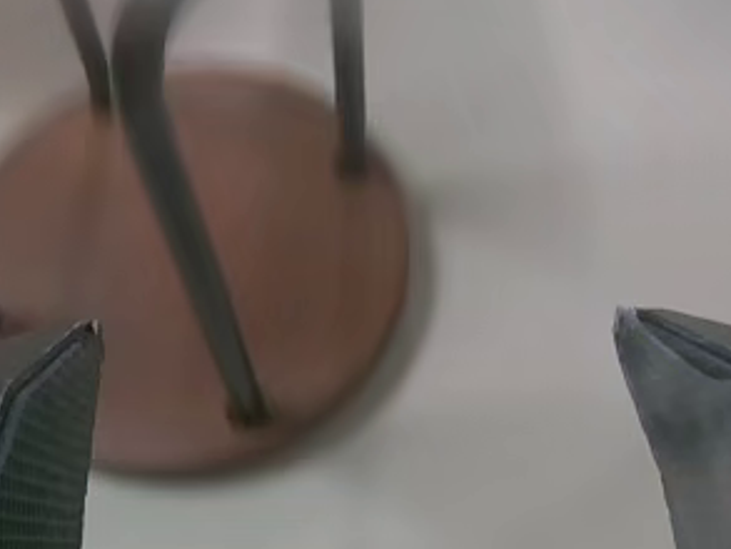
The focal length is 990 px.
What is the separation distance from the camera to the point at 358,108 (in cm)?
22.5

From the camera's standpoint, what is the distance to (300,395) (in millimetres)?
199

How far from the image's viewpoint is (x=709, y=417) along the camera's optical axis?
0.09 metres

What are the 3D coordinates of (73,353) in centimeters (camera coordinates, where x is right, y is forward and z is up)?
(-2.6, 8.6, -0.7)

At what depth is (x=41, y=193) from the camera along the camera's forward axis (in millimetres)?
225

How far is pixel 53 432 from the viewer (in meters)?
0.08

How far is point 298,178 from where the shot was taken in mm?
223

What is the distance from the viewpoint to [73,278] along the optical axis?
213 millimetres

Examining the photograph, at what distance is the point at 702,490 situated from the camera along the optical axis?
88mm

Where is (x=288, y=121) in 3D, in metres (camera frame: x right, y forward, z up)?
(-0.019, 0.231, 0.036)

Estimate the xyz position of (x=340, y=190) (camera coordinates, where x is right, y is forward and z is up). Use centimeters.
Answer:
(-0.6, 22.2, 1.9)

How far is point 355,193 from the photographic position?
0.22m

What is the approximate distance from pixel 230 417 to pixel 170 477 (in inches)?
0.78
